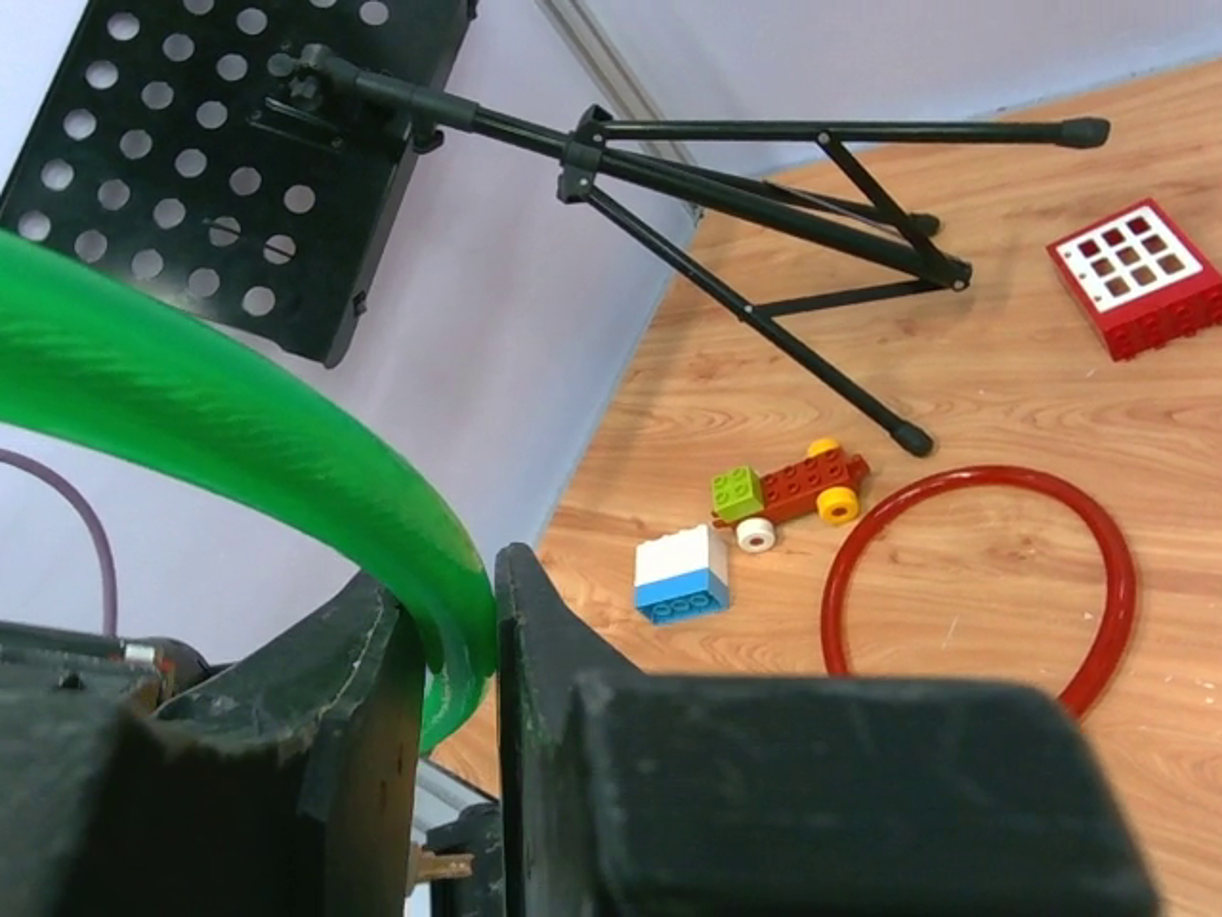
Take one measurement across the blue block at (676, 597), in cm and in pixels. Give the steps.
Actual size ≈ 6.8 cm
Edge pixels: (636, 608), (725, 586)
Apparent size = sqrt((725 - 636)^2 + (608 - 586)^2) = 92 px
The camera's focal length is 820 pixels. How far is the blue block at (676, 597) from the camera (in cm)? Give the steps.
Depth = focal length * actual size / apparent size = 820 * 6.8 / 92 = 60.6 cm
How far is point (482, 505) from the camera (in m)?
0.834
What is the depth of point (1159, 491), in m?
0.460
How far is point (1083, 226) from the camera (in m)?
0.595
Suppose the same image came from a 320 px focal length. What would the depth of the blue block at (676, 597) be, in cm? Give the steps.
Depth = focal length * actual size / apparent size = 320 * 6.8 / 92 = 23.7 cm
